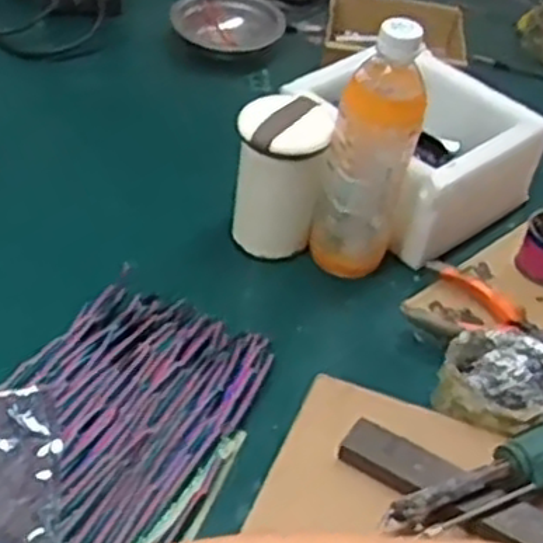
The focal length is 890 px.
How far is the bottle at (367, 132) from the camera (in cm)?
68.8
